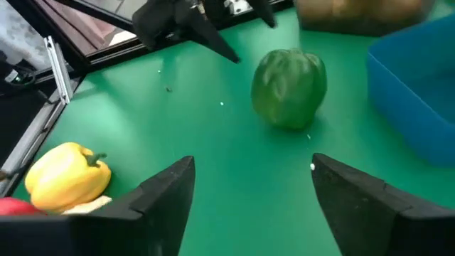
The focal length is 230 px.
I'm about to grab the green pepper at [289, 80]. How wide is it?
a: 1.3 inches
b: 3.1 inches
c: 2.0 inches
b

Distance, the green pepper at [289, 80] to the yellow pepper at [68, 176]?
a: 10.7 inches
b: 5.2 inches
a

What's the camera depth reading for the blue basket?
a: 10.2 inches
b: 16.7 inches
a

